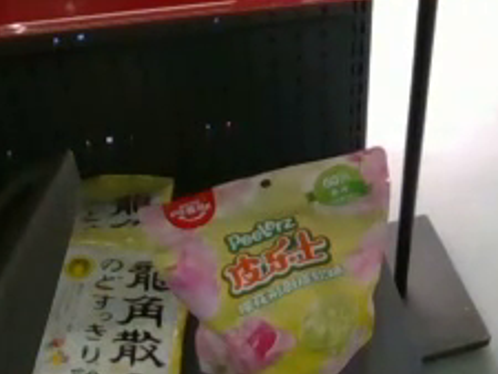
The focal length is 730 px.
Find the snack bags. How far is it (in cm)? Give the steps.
Pixel: (282, 282)
Edge pixels: (186, 307), (384, 253)
Size in pixels = √((384 − 186)² + (307 − 253)²) = 205 px
Physical size ≈ 15.5 cm
Distance = focal length × physical size ÷ size in pixels = 730 × 15.5 ÷ 205 = 55.2 cm
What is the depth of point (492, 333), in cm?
115.6
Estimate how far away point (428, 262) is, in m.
1.25
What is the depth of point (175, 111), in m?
0.72
